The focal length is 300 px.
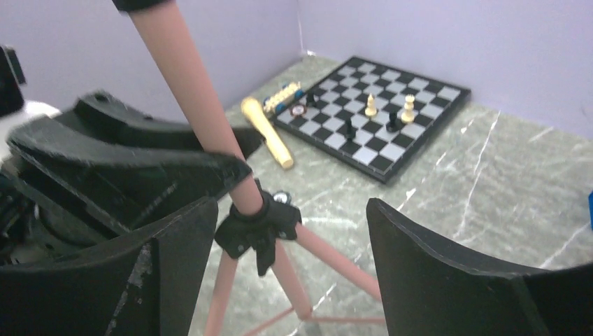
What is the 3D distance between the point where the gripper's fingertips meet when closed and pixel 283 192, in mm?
421

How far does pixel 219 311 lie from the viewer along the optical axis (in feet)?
0.794

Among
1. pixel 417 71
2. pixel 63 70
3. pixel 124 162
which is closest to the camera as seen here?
pixel 124 162

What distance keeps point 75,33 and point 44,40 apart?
48 millimetres

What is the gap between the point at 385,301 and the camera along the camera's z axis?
0.384 feet

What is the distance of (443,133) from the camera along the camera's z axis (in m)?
0.600

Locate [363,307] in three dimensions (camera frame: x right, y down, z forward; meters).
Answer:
(0.083, 0.191, 0.410)

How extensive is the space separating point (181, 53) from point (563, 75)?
63.3 cm

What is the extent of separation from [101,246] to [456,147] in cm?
59.9

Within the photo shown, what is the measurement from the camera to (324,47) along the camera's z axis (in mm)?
881

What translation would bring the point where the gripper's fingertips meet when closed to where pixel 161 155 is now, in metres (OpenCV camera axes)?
(-0.073, -0.025, 0.020)

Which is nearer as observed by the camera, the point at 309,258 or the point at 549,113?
the point at 309,258

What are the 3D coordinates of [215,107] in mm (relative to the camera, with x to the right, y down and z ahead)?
(-44, -30, 154)

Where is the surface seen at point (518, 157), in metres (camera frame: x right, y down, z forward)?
(0.382, -0.017, 0.530)

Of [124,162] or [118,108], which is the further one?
[118,108]

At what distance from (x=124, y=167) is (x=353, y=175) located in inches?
17.69

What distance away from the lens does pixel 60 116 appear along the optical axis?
0.593 feet

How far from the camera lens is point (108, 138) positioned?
196mm

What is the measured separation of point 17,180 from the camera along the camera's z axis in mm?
159

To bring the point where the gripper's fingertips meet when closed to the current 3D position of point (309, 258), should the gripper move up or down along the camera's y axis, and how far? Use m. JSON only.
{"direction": "down", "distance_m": 0.124}

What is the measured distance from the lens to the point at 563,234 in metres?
0.429

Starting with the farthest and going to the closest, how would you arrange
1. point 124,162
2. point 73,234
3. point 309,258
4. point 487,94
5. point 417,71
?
point 417,71 → point 487,94 → point 309,258 → point 73,234 → point 124,162

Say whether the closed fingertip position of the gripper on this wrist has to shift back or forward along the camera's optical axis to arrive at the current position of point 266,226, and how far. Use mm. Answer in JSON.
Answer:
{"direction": "forward", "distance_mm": 63}

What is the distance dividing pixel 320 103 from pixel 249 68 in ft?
0.853

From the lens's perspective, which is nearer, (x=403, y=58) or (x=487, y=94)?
(x=487, y=94)

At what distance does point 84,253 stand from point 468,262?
3.89 inches

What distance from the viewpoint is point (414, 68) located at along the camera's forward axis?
71.5cm
